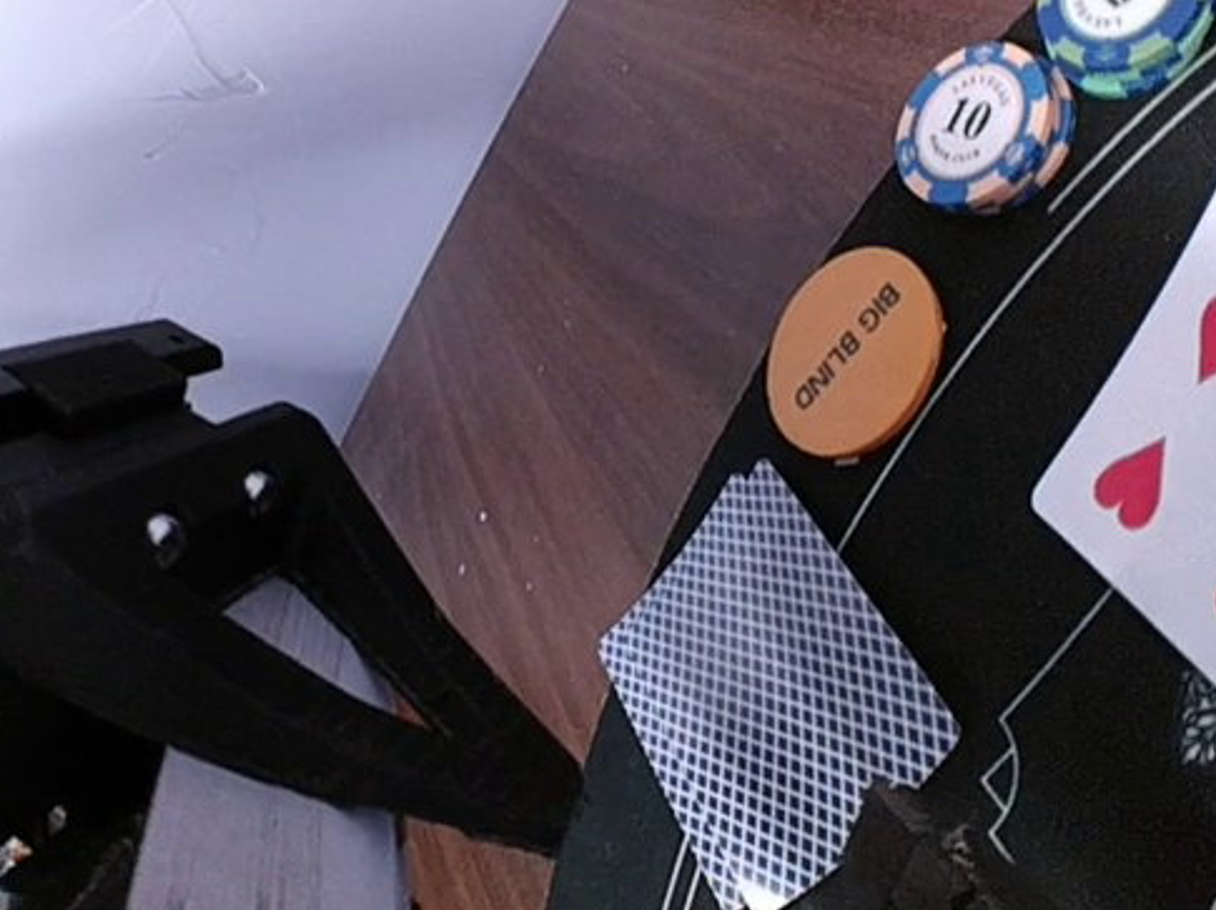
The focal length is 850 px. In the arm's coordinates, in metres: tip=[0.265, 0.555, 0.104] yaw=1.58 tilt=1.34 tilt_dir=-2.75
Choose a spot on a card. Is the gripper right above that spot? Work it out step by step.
Card: at (1174, 487)
Spot straight below the gripper: (530, 849)
Offset right in the image ≈ 0.067 m
Offset up in the image ≈ 0.039 m
Image right, in the arm's axes = (cos(yaw), sin(yaw)) = (cos(1.58), sin(1.58)) = (-0.009, 1.000)
Image up, in the arm's axes = (-sin(yaw), cos(yaw)) = (-1.000, -0.009)
Move = offset right × image right + offset up × image up = 0.067 × (-0.009, 1.000) + 0.039 × (-1.000, -0.009) = (-0.040, 0.067) m
Goal = tip + move = (0.265, 0.555) + (-0.040, 0.067) = (0.225, 0.622) m
Distance to move = √((-0.040)² + 0.067²) = 0.078 m
Lined up (within 0.02 m)? 0.078 ≥ 0.02, so no
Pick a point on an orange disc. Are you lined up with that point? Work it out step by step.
Orange disc: at (858, 344)
Spot straight below the gripper: (530, 849)
Offset right in the image ≈ 0.022 m
Offset up in the image ≈ 0.104 m
Image right, in the arm's axes = (cos(yaw), sin(yaw)) = (cos(1.58), sin(1.58)) = (-0.009, 1.000)
Image up, in the arm's axes = (-sin(yaw), cos(yaw)) = (-1.000, -0.009)
Move = offset right × image right + offset up × image up = 0.022 × (-0.009, 1.000) + 0.104 × (-1.000, -0.009) = (-0.104, 0.021) m
Goal = tip + move = (0.265, 0.555) + (-0.104, 0.021) = (0.161, 0.576) m
Distance to move = √((-0.104)² + 0.021²) = 0.106 m
Lined up (within 0.02 m)? 0.106 ≥ 0.02, so no
